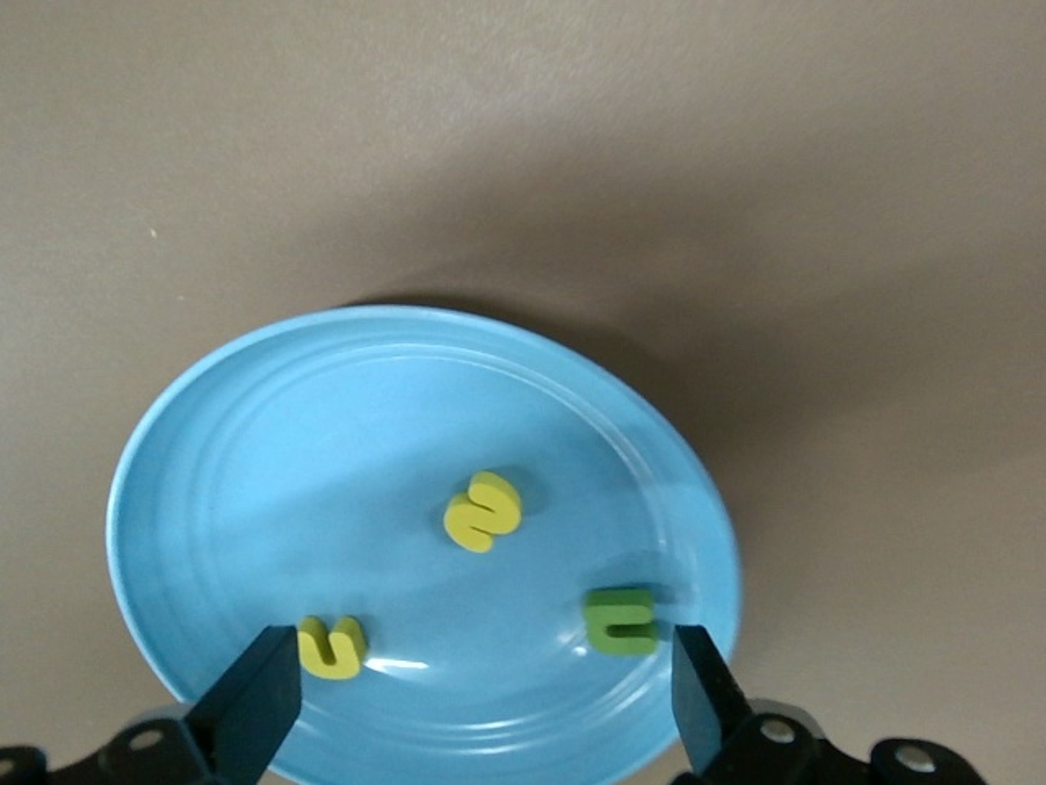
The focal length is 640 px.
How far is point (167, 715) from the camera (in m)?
0.11
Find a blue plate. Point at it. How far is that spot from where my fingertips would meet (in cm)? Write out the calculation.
Where the fingertips would meet: at (488, 639), depth ≈ 16.4 cm
Blue plate: at (213, 491), depth ≈ 20.3 cm
Ahead = object depth - fingertip depth = 20.3 - 16.4 = 3.9 cm
Right of the fingertips ≈ -9.1 cm
Down from the fingertips ≈ -3.3 cm
Straight-line distance = sqrt(ahead^2 + right^2 + down^2) = sqrt(3.9^2 + (-9.1)^2 + (-3.3)^2) = 10.4 cm
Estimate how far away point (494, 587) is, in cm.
21.8
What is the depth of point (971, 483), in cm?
20.2
